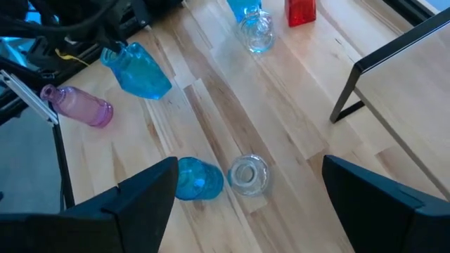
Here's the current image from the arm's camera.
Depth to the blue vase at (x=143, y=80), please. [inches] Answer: The blue vase at (x=143, y=80) has a depth from the camera of 15.5 inches.
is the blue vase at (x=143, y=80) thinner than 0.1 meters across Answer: Yes.
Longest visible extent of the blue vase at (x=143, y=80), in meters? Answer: The span of the blue vase at (x=143, y=80) along its longest direction is 0.109 meters.
